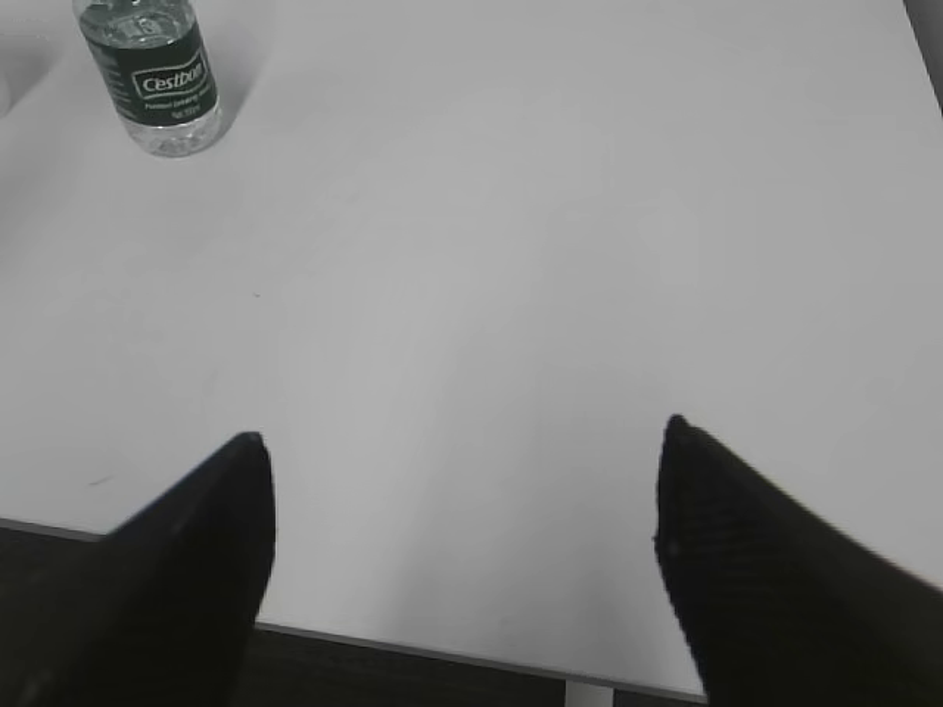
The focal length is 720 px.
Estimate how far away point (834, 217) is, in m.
0.459
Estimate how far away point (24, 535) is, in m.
0.322
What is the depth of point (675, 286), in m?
0.421
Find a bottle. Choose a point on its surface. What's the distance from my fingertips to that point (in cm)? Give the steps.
Where the fingertips would meet: at (468, 477), depth: about 12.1 cm
Bottle: at (151, 71), depth: about 40.7 cm
Forward = object depth - fingertip depth = 40.7 - 12.1 = 28.6 cm
Right of the fingertips: about -18.0 cm
Down from the fingertips: about -16.8 cm
Total distance = sqrt(forward^2 + right^2 + down^2) = sqrt(28.6^2 + (-18.0)^2 + (-16.8)^2) = 37.7 cm
